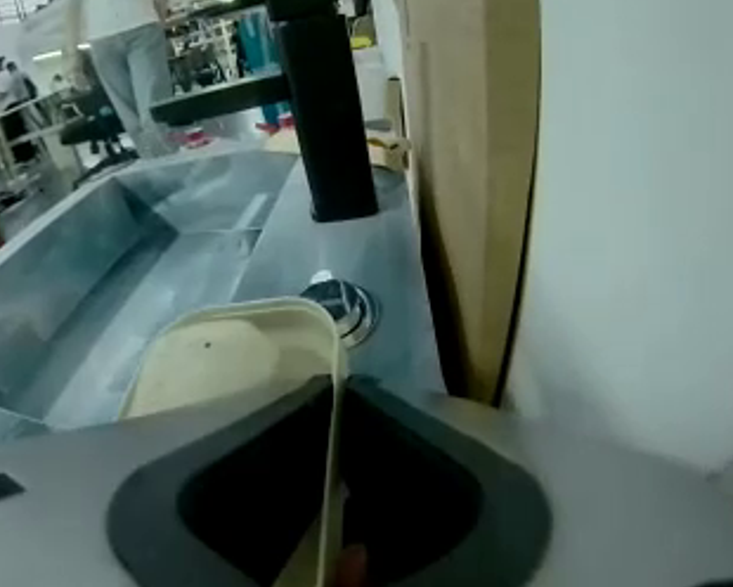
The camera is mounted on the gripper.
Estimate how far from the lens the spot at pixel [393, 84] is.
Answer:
90.0 centimetres
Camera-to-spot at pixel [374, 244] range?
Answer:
25.2 centimetres
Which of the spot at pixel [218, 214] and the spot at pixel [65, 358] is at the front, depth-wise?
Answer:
The spot at pixel [65, 358]
